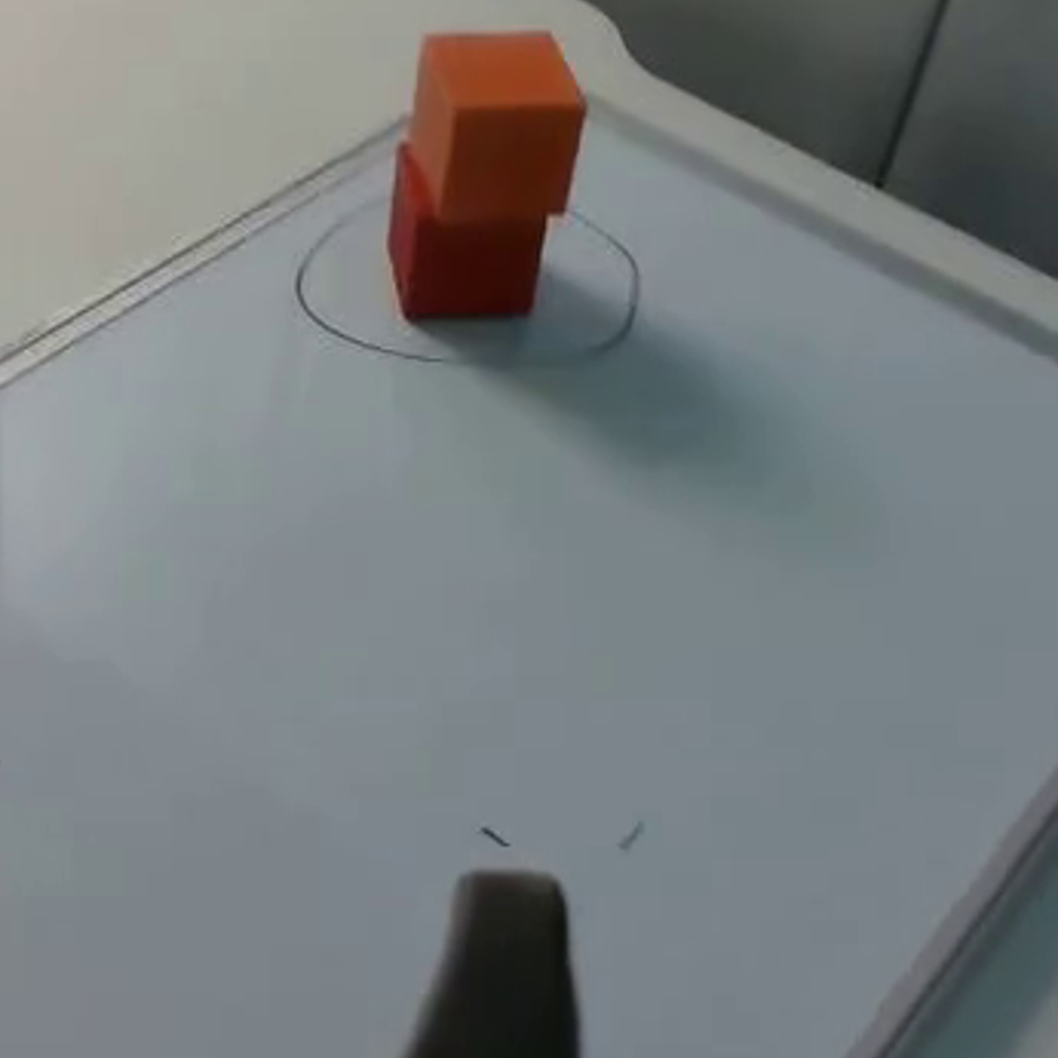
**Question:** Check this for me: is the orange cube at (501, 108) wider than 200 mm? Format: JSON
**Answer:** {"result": false}

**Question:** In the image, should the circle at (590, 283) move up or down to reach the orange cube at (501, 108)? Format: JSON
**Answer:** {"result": "up"}

